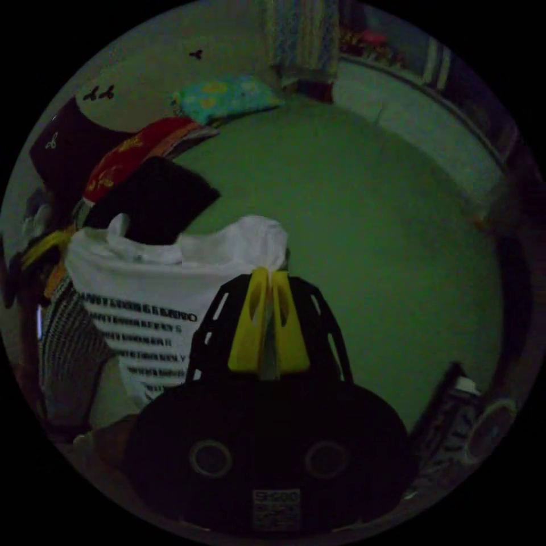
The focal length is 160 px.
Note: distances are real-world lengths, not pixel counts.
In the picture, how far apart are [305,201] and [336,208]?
8.5 cm

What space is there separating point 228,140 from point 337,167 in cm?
47.7

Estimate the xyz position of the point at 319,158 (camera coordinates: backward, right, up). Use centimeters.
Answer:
(-46.1, 15.9, 42.2)

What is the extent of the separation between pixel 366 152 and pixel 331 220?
491 millimetres

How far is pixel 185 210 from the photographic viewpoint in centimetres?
35.7

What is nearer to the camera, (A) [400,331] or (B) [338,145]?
(A) [400,331]

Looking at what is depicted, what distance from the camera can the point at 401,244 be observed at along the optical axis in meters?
0.34

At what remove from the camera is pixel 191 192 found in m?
0.36

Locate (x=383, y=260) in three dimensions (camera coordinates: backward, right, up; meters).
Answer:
(-0.331, 0.261, 0.044)

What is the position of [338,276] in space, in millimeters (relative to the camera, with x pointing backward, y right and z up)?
(-321, 134, 5)

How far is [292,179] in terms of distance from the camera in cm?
41.9

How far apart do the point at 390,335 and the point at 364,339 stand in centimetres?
6.6

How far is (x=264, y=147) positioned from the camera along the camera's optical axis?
0.49 meters

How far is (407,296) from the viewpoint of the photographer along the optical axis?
0.986 ft

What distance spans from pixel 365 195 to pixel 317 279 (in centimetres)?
32.4

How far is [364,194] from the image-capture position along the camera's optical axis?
1.318 ft

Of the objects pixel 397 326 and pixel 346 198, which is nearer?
pixel 397 326

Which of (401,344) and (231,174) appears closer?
(401,344)

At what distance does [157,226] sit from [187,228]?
80 millimetres

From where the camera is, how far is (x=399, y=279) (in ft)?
1.03

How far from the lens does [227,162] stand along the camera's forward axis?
1.518 ft
